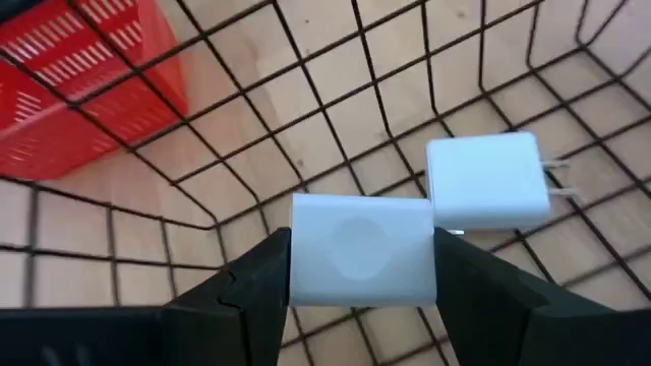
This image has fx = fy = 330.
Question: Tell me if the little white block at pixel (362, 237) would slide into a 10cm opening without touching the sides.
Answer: Yes.

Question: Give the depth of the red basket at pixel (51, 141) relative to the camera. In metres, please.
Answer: Roughly 0.206m.

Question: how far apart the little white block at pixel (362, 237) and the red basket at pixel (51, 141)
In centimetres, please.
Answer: Roughly 22.0cm.

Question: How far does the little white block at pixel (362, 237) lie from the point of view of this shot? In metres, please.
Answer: Roughly 0.095m.

